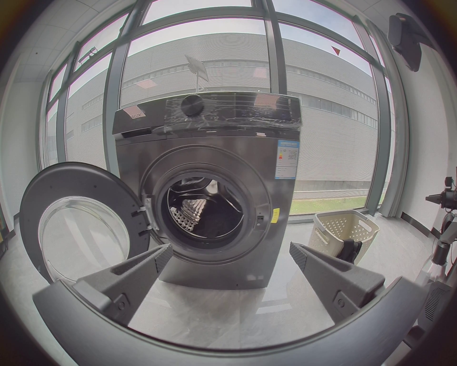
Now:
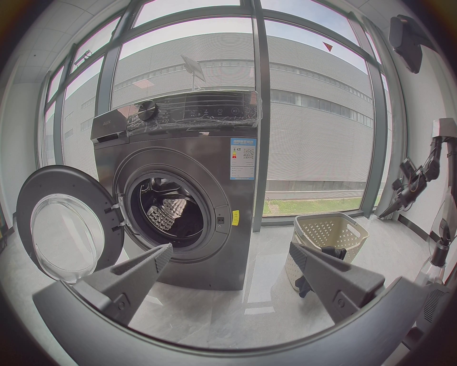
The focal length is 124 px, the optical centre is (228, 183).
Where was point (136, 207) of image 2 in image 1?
[164, 209]
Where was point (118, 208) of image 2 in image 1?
[145, 211]
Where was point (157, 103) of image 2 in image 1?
[203, 98]
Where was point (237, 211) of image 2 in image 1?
[277, 209]
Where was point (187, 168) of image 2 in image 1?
[233, 168]
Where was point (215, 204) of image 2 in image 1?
[256, 203]
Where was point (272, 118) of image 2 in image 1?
hidden
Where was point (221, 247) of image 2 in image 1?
[256, 246]
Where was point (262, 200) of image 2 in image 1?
hidden
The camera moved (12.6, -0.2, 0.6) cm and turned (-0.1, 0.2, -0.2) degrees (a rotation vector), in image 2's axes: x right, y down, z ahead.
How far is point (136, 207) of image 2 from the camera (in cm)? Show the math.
Match in image 1: (164, 209)
Lens distortion: too large to triangulate
Depth by eye ≈ 41.0 cm
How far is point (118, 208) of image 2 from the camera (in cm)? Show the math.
Match in image 1: (145, 211)
Lens distortion: too large to triangulate
Depth by eye ≈ 37.1 cm
